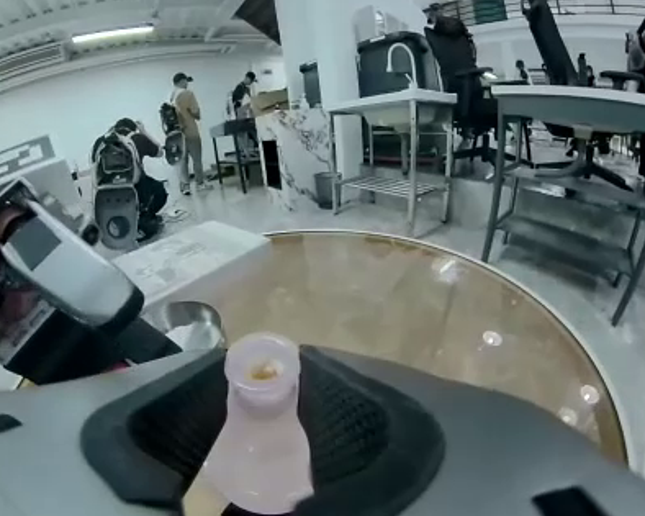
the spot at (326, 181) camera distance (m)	2.0
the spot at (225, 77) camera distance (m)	3.9
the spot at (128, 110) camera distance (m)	3.1
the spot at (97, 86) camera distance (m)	2.6
